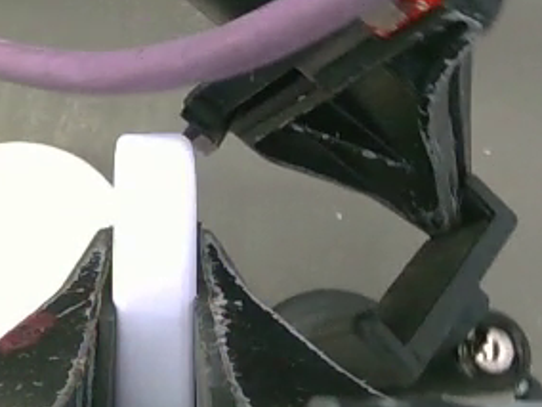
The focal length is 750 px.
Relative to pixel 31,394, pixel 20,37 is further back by fifteen inches.
